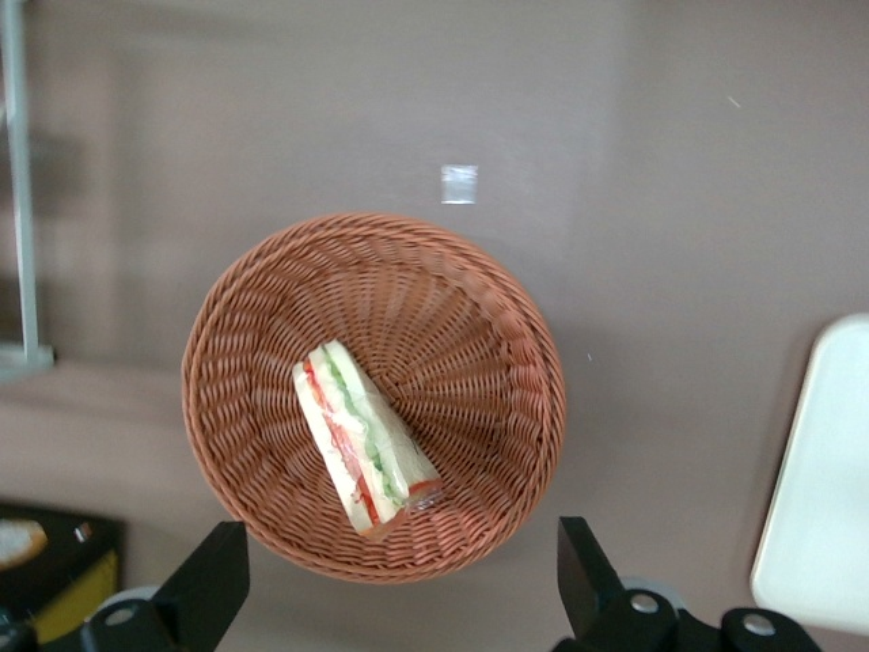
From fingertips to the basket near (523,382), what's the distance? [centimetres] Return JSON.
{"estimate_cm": 26.5}

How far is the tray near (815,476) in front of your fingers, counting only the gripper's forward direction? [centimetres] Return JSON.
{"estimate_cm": 26.2}

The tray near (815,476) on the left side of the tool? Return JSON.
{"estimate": false}

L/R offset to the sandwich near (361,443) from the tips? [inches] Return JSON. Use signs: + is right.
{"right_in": -1.6}

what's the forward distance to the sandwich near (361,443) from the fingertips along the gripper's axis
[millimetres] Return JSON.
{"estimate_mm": 195}

